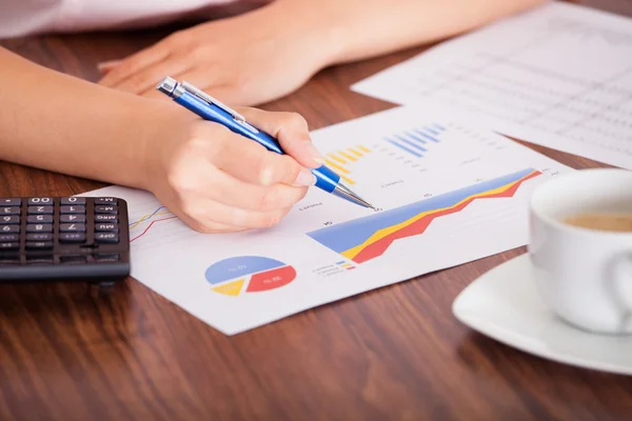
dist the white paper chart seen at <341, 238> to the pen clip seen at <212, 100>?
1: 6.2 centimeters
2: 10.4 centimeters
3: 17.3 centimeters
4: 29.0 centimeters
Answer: 2
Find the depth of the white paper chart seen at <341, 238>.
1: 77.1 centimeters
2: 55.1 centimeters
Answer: 1
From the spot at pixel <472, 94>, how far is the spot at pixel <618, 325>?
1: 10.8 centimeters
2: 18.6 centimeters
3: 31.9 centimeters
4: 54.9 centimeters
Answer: 3
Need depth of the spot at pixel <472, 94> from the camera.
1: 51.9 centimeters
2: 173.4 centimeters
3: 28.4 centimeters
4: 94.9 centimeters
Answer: 4
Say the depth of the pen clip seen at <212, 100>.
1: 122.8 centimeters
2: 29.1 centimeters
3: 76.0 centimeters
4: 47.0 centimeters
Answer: 3
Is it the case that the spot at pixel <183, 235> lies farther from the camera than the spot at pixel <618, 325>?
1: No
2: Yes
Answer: 2
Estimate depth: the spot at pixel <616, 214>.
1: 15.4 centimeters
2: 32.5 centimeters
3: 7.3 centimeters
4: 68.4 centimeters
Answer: 4
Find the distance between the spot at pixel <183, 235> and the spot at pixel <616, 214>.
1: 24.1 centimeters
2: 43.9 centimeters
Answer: 1
